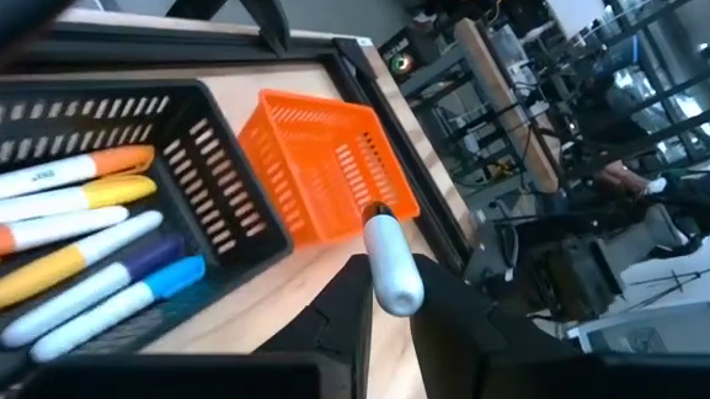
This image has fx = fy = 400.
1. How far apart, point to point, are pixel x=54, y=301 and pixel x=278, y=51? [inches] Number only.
10.7
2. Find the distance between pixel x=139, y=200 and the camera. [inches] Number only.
8.8
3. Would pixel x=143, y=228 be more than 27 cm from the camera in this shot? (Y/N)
N
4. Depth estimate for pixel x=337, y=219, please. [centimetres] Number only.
35.9
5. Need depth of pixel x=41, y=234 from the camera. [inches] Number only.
6.8
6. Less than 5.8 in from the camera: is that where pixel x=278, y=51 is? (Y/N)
N
